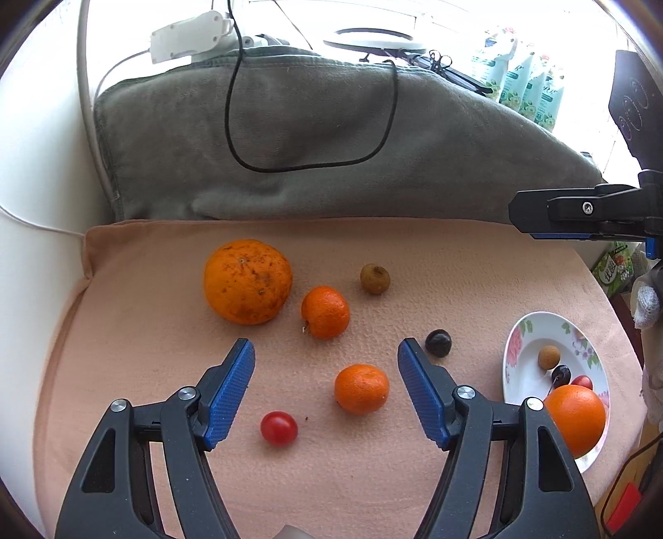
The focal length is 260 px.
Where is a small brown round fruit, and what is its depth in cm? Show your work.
Location: (376, 279)
Endpoints: (360, 279), (390, 279)
Span in pixels = 390 − 360 = 30 px
Real span ≈ 2.8 cm
Distance from the camera = focal length × real span / span in pixels = 260 × 2.8 / 30 = 24.3 cm
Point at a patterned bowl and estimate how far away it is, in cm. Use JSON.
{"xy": [523, 379], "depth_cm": 17.1}
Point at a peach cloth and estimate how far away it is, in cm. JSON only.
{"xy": [141, 333], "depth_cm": 18.3}
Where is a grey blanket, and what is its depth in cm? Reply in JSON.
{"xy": [456, 156], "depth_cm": 23.3}
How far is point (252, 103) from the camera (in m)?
0.186
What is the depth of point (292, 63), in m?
0.162
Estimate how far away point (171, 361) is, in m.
0.172
